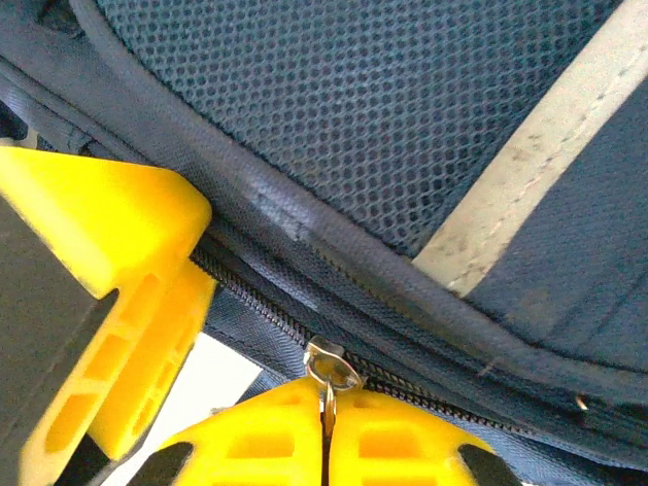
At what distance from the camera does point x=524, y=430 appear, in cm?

7.8 cm

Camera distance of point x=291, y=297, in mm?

92 mm

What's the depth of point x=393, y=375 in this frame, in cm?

8.7 cm

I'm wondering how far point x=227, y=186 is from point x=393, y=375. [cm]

5.3 cm

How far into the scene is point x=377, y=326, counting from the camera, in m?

0.084 m

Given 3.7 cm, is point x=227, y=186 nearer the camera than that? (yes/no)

No

